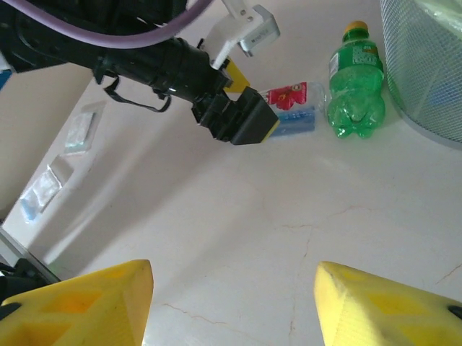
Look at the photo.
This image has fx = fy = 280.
Relative to where the gripper currently aims, the yellow cap near (358,24) lies 6.4 inches right and 3.2 inches up.
Measured at the fingertips, my distance to the red label near (286,96) is 11.9 inches.
Along the tool axis, the yellow cap near (358,24) sits beyond the tool tip by 13.5 inches.
Relative to the gripper, the green plastic bottle near (356,107) is on the right.
